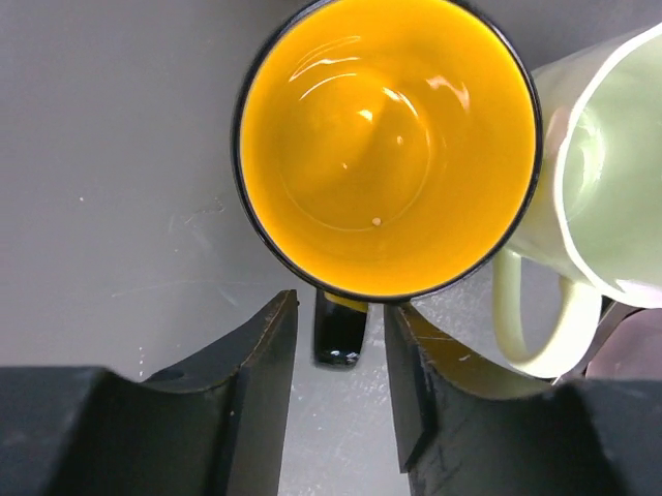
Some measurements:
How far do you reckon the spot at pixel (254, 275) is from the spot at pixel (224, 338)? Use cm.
~10.6 cm
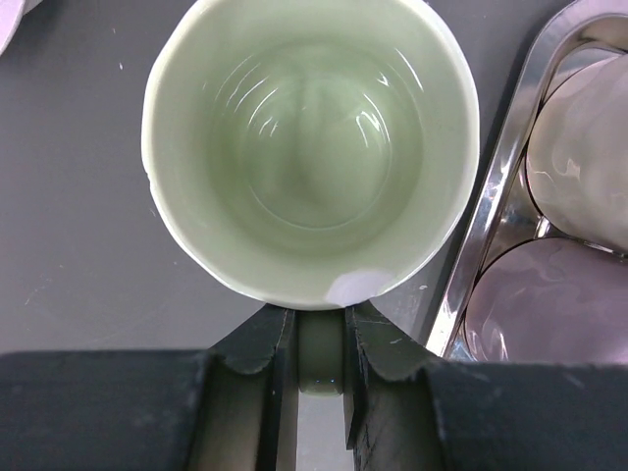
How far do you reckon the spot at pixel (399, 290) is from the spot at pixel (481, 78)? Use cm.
~11.1 cm
